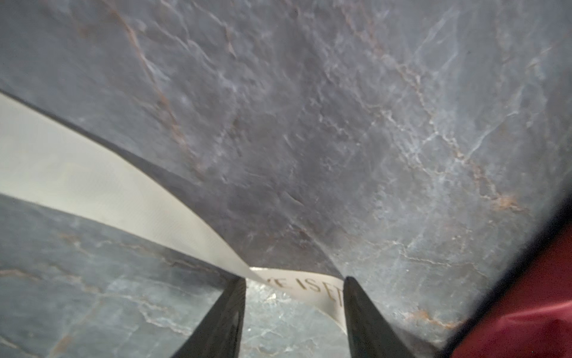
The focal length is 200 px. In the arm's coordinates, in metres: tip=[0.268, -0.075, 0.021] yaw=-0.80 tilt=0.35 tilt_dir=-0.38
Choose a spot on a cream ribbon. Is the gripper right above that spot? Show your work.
Cream ribbon: at (60, 172)
Spot straight below the gripper: (280, 273)
Gap right in the image ≈ -0.073 m
Gap up in the image ≈ 0.058 m
Image right, in the arm's axes = (cos(yaw), sin(yaw)) = (cos(-0.80), sin(-0.80)) = (0.697, -0.717)
Image up, in the arm's axes = (-sin(yaw), cos(yaw)) = (0.717, 0.697)
Move = gap right × image right + gap up × image up = -0.073 × (0.697, -0.717) + 0.058 × (0.717, 0.697) = (-0.009, 0.093) m
New position = tip + move = (0.268, -0.075) + (-0.009, 0.093) = (0.259, 0.018) m
Distance to move = √((-0.009)² + 0.093²) = 0.093 m
Lined up (within 0.02 m)? 0.093 ≥ 0.02, so no
